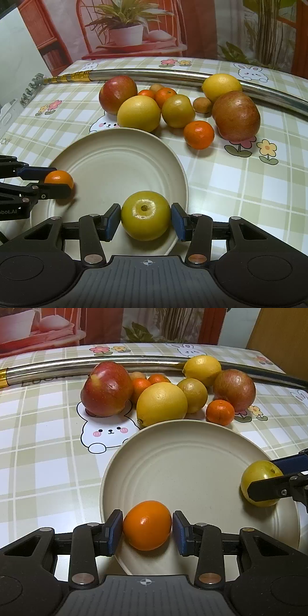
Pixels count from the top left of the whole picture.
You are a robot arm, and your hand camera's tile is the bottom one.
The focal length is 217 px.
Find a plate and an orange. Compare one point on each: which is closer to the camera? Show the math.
Plate: at (188, 454), depth ≈ 23.1 cm
Orange: at (147, 525), depth ≈ 13.9 cm
Compare the depths: 13.9 < 23.1
Answer: orange
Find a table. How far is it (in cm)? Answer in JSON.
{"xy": [6, 477], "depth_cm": 18.8}
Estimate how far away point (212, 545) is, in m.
0.082
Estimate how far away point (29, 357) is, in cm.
34.2
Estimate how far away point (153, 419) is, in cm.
22.8
